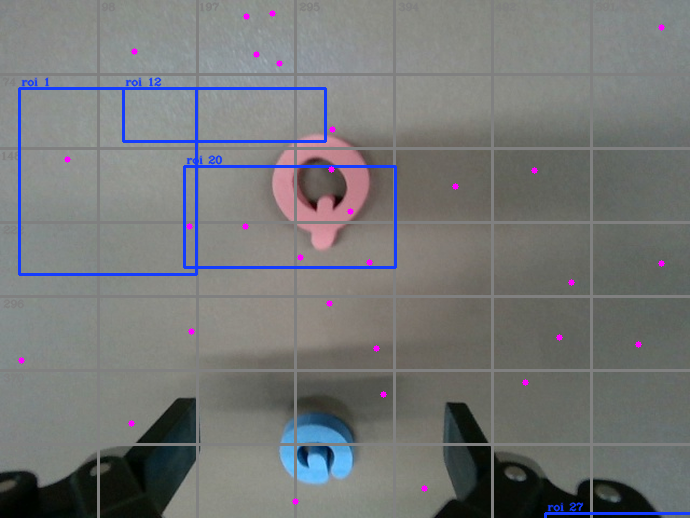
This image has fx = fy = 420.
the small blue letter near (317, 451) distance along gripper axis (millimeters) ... 15
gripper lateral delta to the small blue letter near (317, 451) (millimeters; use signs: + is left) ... +3
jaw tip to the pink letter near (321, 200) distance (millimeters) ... 86
